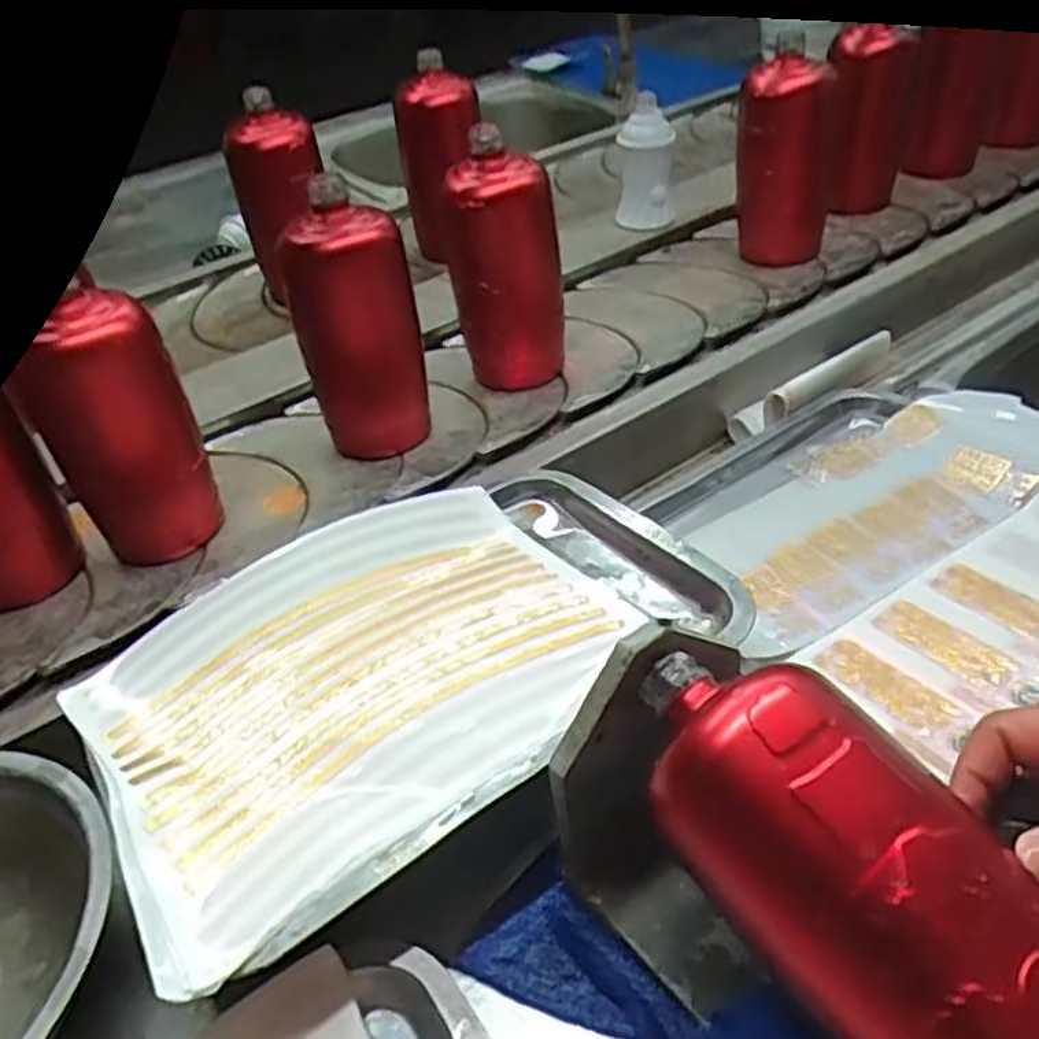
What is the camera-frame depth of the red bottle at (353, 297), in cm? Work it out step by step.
Edges: (319, 173), (391, 458)
Actual size across the view ≈ 20.7 cm
Size in the image = √((391 - 319)² + (458 - 173)²) = 294 px
Focal length ≈ 880 px
Depth = focal length · actual size / size in the image = 880 · 20.7 / 294 = 62.0 cm
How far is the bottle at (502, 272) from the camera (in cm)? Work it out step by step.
Edges: (490, 122), (512, 391)
Actual size across the view ≈ 20.4 cm
Size in the image = √((512 - 490)² + (391 - 122)²) = 270 px
Depth = focal length · actual size / size in the image = 880 · 20.4 / 270 = 66.5 cm
